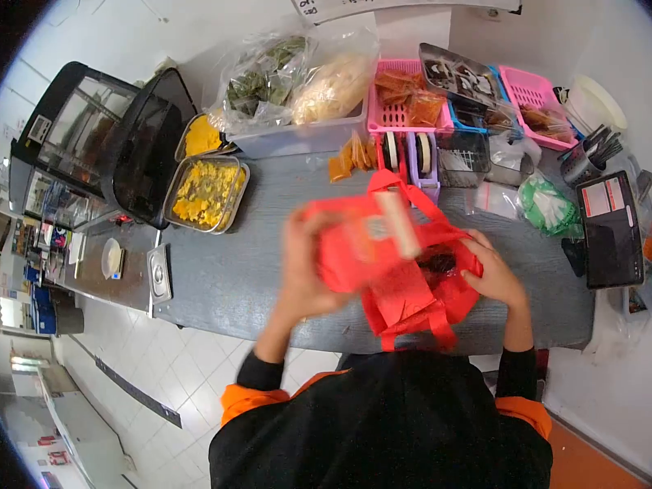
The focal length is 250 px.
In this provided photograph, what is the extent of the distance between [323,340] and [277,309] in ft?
0.918

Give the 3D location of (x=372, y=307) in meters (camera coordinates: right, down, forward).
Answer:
(0.076, 0.104, 0.403)

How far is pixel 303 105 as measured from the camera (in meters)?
0.462

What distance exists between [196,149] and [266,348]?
0.689 metres

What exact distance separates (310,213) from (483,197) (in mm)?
431

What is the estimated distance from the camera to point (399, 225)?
0.851ft

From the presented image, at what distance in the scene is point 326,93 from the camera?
42.7 cm

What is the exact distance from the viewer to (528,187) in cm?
43.3

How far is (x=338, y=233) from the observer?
0.769 ft

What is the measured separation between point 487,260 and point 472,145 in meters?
0.362

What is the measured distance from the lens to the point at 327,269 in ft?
0.771

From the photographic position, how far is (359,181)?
564 millimetres

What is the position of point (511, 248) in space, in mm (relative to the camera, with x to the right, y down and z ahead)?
(383, 4, 417)

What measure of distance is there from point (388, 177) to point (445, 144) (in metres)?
0.222

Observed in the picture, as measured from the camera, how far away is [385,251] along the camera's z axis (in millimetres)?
246

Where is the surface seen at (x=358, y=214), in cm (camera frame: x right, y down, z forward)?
(3.2, -3.0, 24.5)

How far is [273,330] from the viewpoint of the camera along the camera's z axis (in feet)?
0.914
